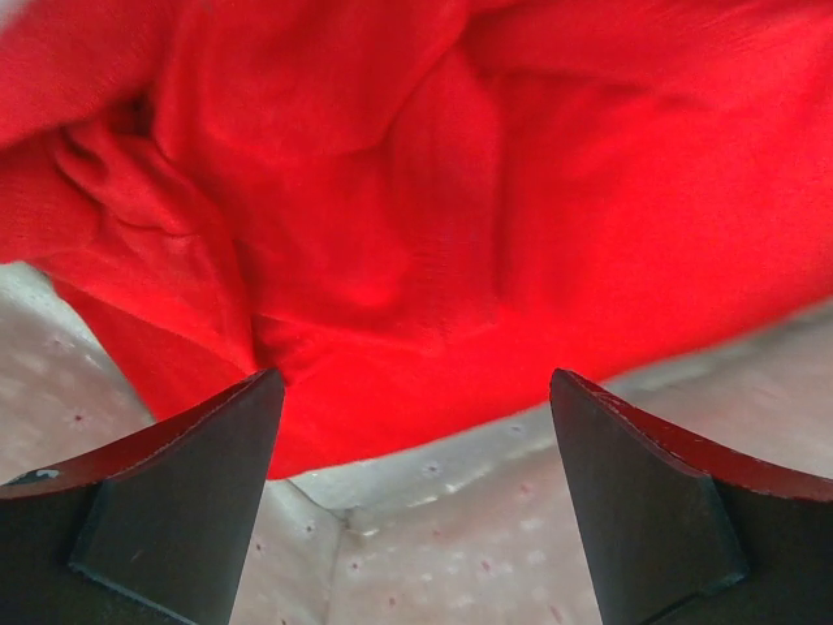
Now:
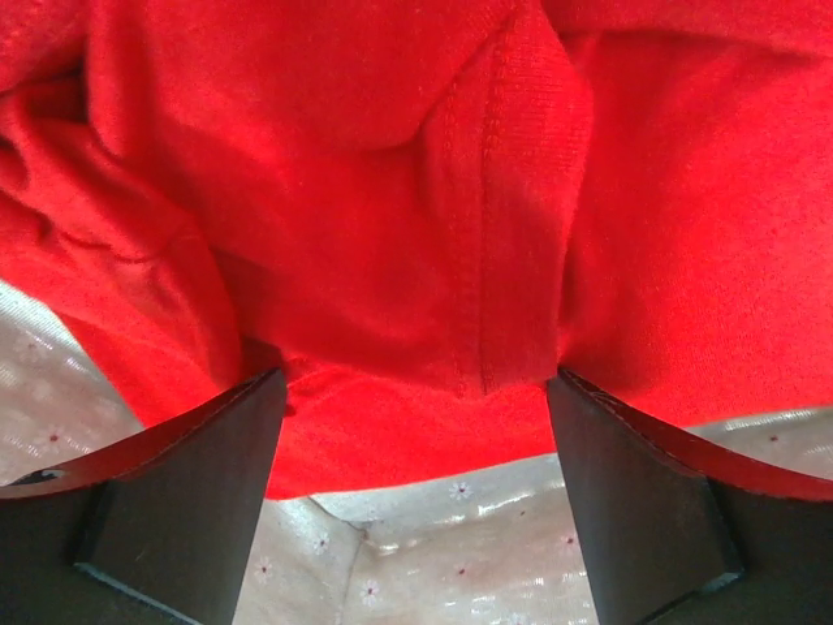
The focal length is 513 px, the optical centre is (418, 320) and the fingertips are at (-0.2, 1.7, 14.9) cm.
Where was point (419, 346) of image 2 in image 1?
[391, 307]
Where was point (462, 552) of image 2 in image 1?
[435, 526]
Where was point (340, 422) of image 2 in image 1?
[328, 394]
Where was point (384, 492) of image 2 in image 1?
[364, 473]
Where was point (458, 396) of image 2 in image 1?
[423, 348]
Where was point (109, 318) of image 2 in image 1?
[139, 302]
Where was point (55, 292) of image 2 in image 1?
[97, 280]
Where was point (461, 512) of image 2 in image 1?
[432, 492]
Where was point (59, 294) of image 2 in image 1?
[100, 284]
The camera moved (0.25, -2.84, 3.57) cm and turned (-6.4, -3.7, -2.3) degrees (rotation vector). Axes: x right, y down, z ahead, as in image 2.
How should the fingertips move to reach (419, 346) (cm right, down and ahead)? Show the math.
Match in image 1: (391, 307)
Lens distortion: small
Without the rotation = (391, 307) rotated by (6.4, 3.7, 2.3) degrees = (426, 249)
Disparity in y = 249 - 346 = -97 px
Pixels from centre = 249 - 320 = -71 px
Depth = (focal length * move down - pixels from centre * move ahead) / disparity = (513 * (-2.84) - (-71) * 3.57) / (-97) = (-1456.92 - (-253.47)) / (-97) = -1203.45 / (-97) = 12.4 cm
Right of the camera = (x - centre x) * depth / focal length = (419 - 418) * 12.4 / 513 = 0.0 cm
Down from the camera = (y - centre y) * depth / focal length = (346 - 320) * 12.4 / 513 = 0.6 cm
Offset = (right, down, depth) - fingertips = (0.0, 0.6, 12.4) - (-0.2, 1.7, 14.9) = (0.2, -1.1, -2.5) cm
If I closed now, would that point be between the fingertips? no
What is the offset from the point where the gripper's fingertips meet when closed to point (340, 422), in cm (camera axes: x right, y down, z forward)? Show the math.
Match in image 1: (328, 394)
Lens distortion: small
Without the rotation = (328, 394) rotated by (6.4, 3.7, 2.3) degrees = (361, 333)
Disparity in y = 333 - 422 = -89 px
Pixels from centre = 333 - 320 = 13 px
Depth = (focal length * move down - pixels from centre * move ahead) / disparity = (513 * (-2.84) - 13 * 3.57) / (-89) = (-1456.92 - 46.41) / (-89) = -1503.33 / (-89) = 16.9 cm
Right of the camera = (x - centre x) * depth / focal length = (340 - 418) * 16.9 / 513 = -2.6 cm
Down from the camera = (y - centre y) * depth / focal length = (422 - 320) * 16.9 / 513 = 3.4 cm
Offset = (right, down, depth) - fingertips = (-2.6, 3.4, 16.9) - (-0.2, 1.7, 14.9) = (-2.4, 1.7, 2.0) cm
If I closed now, would that point be between the fingertips? no
